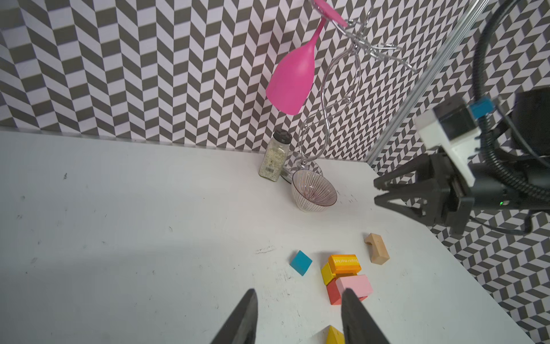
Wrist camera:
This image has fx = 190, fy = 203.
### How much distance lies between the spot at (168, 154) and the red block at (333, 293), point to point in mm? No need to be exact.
413 millimetres

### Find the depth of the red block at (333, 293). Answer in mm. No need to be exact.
329 millimetres

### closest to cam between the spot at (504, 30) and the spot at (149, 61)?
the spot at (149, 61)

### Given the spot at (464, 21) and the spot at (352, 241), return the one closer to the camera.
the spot at (352, 241)

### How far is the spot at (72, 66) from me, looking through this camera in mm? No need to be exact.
313 millimetres

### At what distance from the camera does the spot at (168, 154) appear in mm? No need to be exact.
405 millimetres

